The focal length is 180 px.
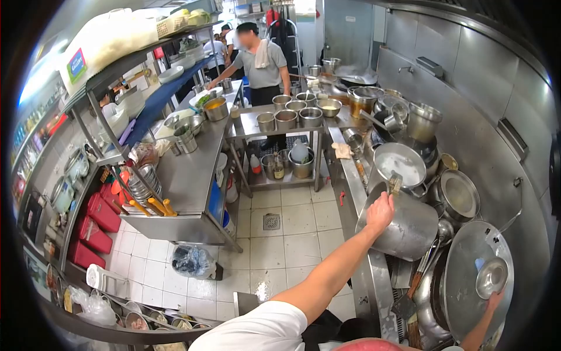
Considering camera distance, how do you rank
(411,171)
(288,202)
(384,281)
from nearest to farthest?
(384,281), (411,171), (288,202)

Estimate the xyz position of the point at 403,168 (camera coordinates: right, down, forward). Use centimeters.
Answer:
(54.0, -2.4, 72.9)

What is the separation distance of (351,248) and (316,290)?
0.142m

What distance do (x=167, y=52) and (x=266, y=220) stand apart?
3.084 m

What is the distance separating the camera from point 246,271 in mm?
1354

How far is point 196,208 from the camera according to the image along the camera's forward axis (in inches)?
31.27

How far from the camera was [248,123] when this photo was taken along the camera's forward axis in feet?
10.560

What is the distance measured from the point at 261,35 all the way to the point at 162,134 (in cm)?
403.4

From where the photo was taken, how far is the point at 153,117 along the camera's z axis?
0.697 m

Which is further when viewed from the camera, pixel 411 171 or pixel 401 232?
pixel 411 171

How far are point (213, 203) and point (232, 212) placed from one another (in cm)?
45.5

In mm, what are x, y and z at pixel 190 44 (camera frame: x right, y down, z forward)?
(-928, -1216, 1202)

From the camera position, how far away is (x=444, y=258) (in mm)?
487

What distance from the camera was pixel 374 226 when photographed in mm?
439

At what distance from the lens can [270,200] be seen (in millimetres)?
1778

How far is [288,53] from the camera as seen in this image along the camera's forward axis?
232.8cm

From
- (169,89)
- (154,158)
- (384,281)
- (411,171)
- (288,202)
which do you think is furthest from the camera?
(288,202)

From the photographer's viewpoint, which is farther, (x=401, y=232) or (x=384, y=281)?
(x=384, y=281)

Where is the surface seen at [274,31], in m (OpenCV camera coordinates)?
(-0.213, -2.165, 2.129)

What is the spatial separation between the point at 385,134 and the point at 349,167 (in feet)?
1.000

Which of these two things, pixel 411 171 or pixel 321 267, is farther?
pixel 411 171

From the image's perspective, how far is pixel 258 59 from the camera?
1412mm

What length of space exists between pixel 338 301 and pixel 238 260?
35.73 inches
